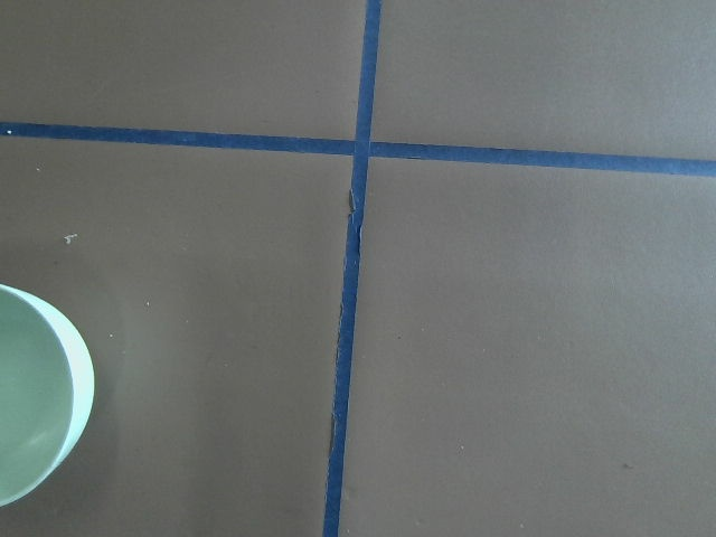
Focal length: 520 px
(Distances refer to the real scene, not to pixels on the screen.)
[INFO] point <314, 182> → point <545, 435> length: 22.6 cm
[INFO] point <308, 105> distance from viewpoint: 35.3 cm
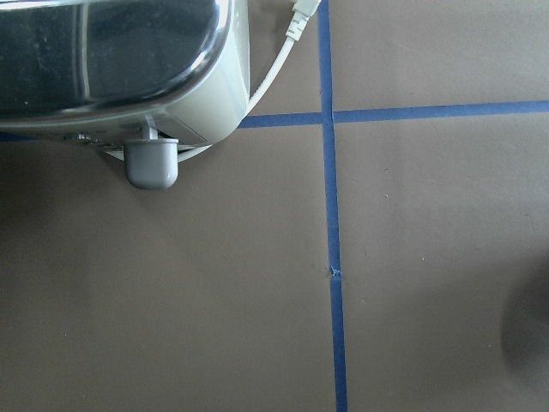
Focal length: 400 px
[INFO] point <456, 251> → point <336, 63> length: 19.2 cm
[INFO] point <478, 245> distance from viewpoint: 34.7 cm
